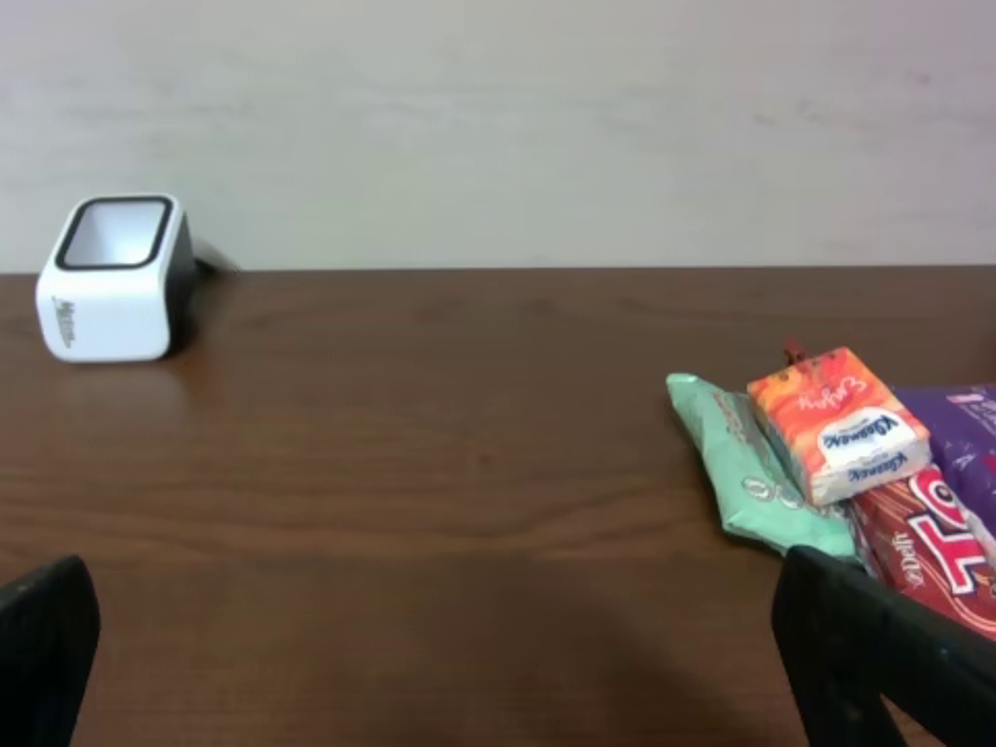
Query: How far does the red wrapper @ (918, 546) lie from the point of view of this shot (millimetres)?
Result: I'd say 281 millimetres.
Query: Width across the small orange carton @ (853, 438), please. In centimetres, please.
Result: The small orange carton @ (853, 438): about 5.3 centimetres.
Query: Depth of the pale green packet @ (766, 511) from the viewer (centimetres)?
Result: Depth: 31.1 centimetres.
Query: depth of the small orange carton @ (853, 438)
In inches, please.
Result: I'd estimate 12.0 inches.
